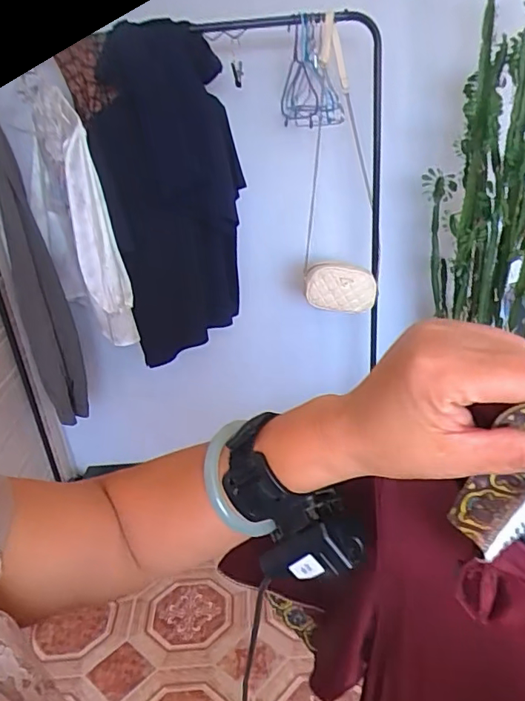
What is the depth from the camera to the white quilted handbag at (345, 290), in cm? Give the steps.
Opposite edges: (304, 287), (377, 287)
True size across the view ≈ 19.2 cm
Size in the image = 377 - 304 = 73 px
Focal length ≈ 520 px
Distance = focal length * true size / size in the image = 520 * 19.2 / 73 = 136.8 cm
